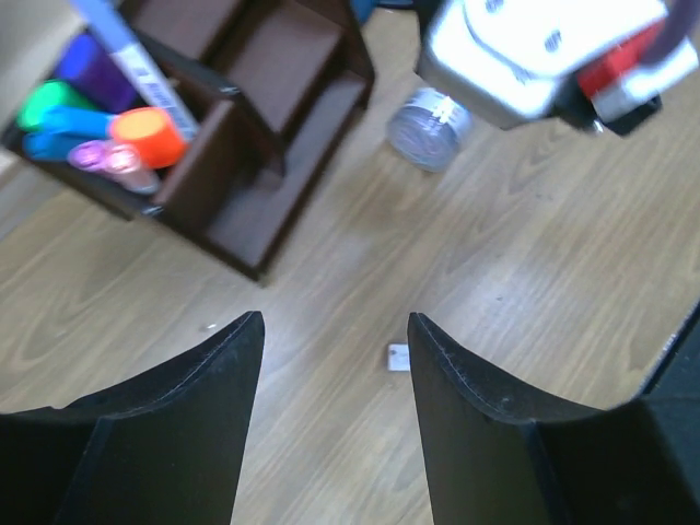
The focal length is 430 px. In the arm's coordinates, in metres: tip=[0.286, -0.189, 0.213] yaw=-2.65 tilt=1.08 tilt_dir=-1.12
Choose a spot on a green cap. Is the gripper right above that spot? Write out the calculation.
Green cap: at (51, 93)
Spot straight below the gripper: (330, 341)
Offset right in the image ~ -0.132 m
Offset up in the image ~ 0.109 m
Image right, in the arm's axes = (cos(yaw), sin(yaw)) = (cos(-2.65), sin(-2.65)) = (-0.882, -0.472)
Image up, in the arm's axes = (-sin(yaw), cos(yaw)) = (0.472, -0.882)
Move = offset right * image right + offset up * image up = -0.132 * (-0.882, -0.472) + 0.109 * (0.472, -0.882) = (0.168, -0.034) m
Goal = tip + move = (0.286, -0.189) + (0.168, -0.034) = (0.454, -0.223) m
Length of the move = sqrt(0.168**2 + (-0.034)**2) = 0.171 m
Lined up (within 0.02 m)? 0.171 >= 0.02, so no
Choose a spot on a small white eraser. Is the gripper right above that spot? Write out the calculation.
Small white eraser: at (399, 361)
Spot straight below the gripper: (330, 341)
Offset right in the image ~ 0.054 m
Offset up in the image ~ -0.016 m
Image right, in the arm's axes = (cos(yaw), sin(yaw)) = (cos(-2.65), sin(-2.65)) = (-0.882, -0.472)
Image up, in the arm's axes = (-sin(yaw), cos(yaw)) = (0.472, -0.882)
Move = offset right * image right + offset up * image up = 0.054 * (-0.882, -0.472) + (-0.016) * (0.472, -0.882) = (-0.055, -0.011) m
Goal = tip + move = (0.286, -0.189) + (-0.055, -0.011) = (0.231, -0.200) m
Length of the move = sqrt((-0.055)**2 + (-0.011)**2) = 0.056 m
Lined up (within 0.02 m)? 0.056 >= 0.02, so no
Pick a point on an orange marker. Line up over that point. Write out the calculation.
Orange marker: at (147, 128)
Spot straight below the gripper: (330, 341)
Offset right in the image ~ -0.089 m
Offset up in the image ~ 0.094 m
Image right, in the arm's axes = (cos(yaw), sin(yaw)) = (cos(-2.65), sin(-2.65)) = (-0.882, -0.472)
Image up, in the arm's axes = (-sin(yaw), cos(yaw)) = (0.472, -0.882)
Move = offset right * image right + offset up * image up = -0.089 * (-0.882, -0.472) + 0.094 * (0.472, -0.882) = (0.123, -0.041) m
Goal = tip + move = (0.286, -0.189) + (0.123, -0.041) = (0.409, -0.230) m
Length of the move = sqrt(0.123**2 + (-0.041)**2) = 0.130 m
Lined up already (within 0.02 m)? 0.130 >= 0.02, so no
